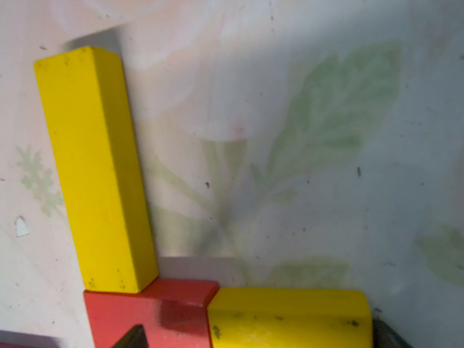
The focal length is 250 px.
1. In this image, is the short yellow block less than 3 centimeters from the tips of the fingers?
Yes
